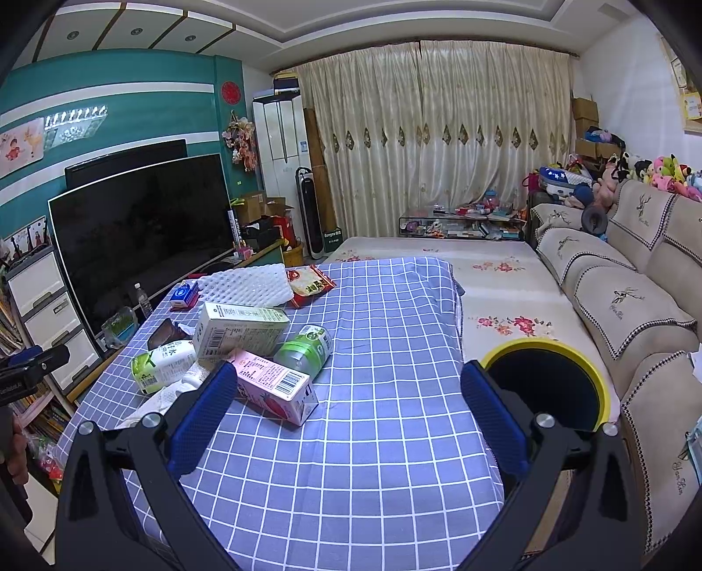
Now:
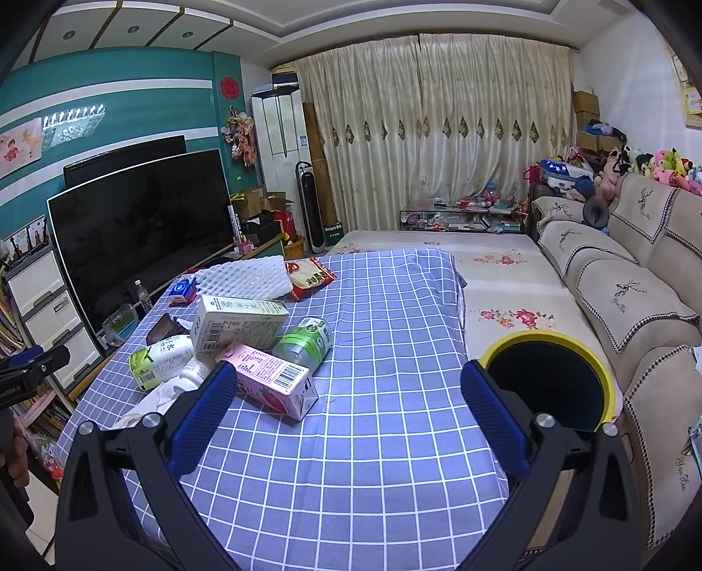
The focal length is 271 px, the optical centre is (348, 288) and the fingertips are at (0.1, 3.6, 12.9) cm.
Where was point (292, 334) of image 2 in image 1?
[293, 342]
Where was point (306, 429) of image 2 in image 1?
[306, 434]
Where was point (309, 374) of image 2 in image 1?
[309, 380]
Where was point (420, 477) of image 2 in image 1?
[417, 481]
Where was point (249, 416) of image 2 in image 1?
[250, 421]
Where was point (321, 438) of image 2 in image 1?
[321, 442]
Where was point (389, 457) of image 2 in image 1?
[387, 461]
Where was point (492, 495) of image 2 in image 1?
[487, 499]
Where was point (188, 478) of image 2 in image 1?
[189, 480]
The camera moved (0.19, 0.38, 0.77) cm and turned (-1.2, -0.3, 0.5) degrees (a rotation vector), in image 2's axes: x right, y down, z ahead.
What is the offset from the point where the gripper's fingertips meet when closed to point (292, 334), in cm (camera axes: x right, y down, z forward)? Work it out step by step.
Same point in image 1: (293, 342)
Lens distortion: small
Without the rotation = (293, 342) rotated by (1.2, 0.3, -0.5) degrees = (295, 337)
Disparity in x = 295 − 292 = 3 px, too small to triangulate
Depth ≈ 31.2 cm
Right of the camera ≈ -6.6 cm
Down from the camera ≈ 5.5 cm
From the fingertips = (right, down, depth) − fingertips = (-6.6, 5.5, 31.2) − (0.1, 3.6, 12.9) = (-6.7, 1.9, 18.3) cm
Between the fingers? no
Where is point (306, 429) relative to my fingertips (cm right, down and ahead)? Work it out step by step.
Same point in image 1: (306, 434)
Lens distortion: too large to triangulate
Depth ≈ 24.5 cm
Right of the camera ≈ -4.2 cm
Down from the camera ≈ 14.3 cm
From the fingertips = (right, down, depth) − fingertips = (-4.2, 14.3, 24.5) − (0.1, 3.6, 12.9) = (-4.3, 10.7, 11.6) cm
Between the fingers? no
